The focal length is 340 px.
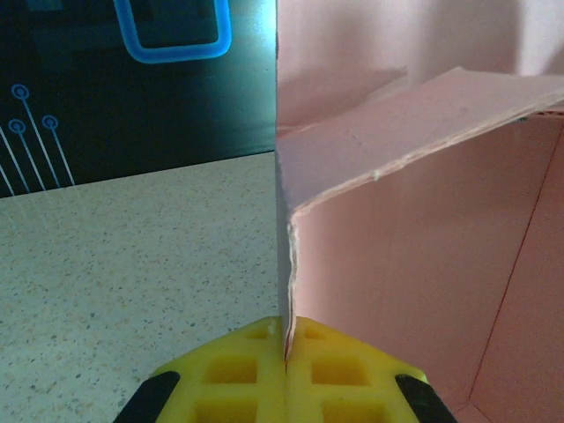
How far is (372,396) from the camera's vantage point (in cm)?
5.8

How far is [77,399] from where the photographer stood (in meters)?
0.199

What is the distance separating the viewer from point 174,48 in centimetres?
43.3

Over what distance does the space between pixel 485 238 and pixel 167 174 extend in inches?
16.87

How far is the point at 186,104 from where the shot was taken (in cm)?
46.6

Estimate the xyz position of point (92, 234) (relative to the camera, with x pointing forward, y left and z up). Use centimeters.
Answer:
(35.4, 19.7, -2.5)

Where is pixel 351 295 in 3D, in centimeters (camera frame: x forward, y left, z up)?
(11.5, -2.3, -2.8)

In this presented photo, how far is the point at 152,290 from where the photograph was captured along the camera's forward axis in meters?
0.277

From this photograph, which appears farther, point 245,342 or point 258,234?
point 258,234

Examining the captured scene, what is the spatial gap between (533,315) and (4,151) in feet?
1.794

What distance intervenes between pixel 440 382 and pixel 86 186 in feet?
1.526

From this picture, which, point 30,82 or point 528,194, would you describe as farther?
point 30,82

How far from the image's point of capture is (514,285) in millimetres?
138

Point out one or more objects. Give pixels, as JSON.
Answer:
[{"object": "box", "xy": [423, 264]}]

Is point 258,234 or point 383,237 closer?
point 383,237

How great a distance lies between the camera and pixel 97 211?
0.397 metres

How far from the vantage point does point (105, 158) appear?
18.36 inches

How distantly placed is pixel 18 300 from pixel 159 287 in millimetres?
112
